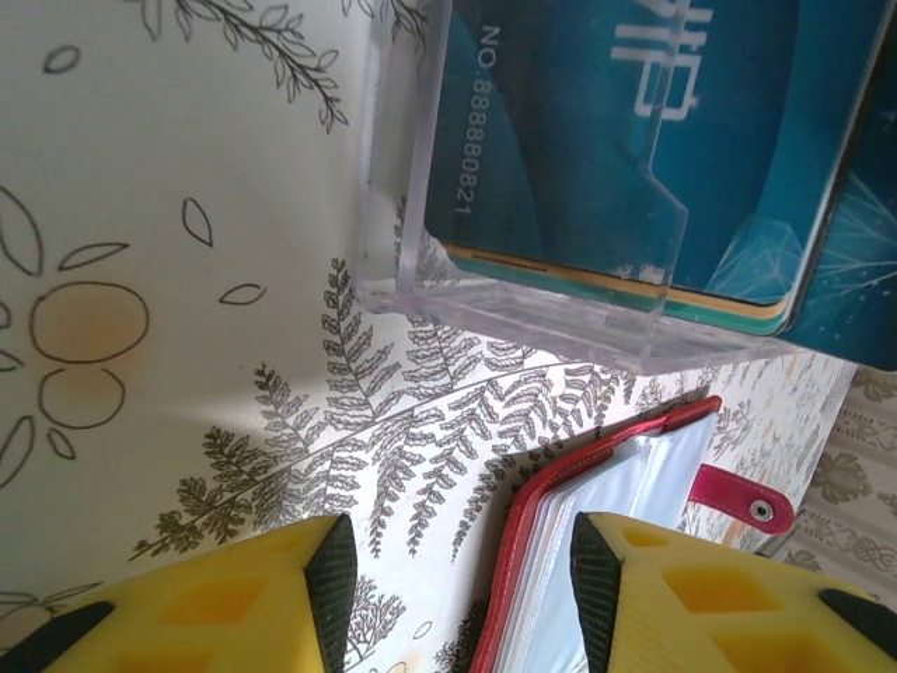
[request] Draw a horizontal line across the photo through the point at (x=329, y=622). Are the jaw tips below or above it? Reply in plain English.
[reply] The jaw tips appear above the point at (x=329, y=622) in the photo.
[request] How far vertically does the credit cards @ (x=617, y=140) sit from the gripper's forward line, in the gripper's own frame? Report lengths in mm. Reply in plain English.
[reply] A correction of 64 millimeters up.
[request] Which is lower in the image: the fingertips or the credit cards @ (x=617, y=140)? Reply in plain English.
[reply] In the image, the fingertips appear lower than the credit cards @ (x=617, y=140).
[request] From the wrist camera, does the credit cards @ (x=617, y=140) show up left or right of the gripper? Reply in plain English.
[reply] I'd say right.
